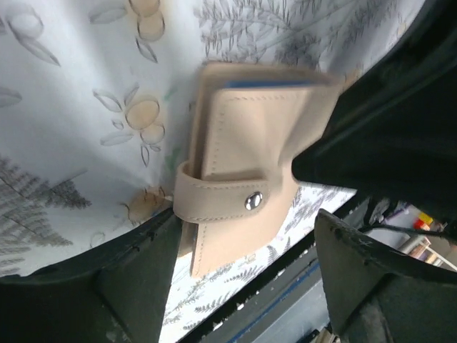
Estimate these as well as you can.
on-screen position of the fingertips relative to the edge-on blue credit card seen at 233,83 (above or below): below
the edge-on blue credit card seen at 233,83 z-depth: 4.9 inches
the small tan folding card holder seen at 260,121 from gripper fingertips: 1.8 inches
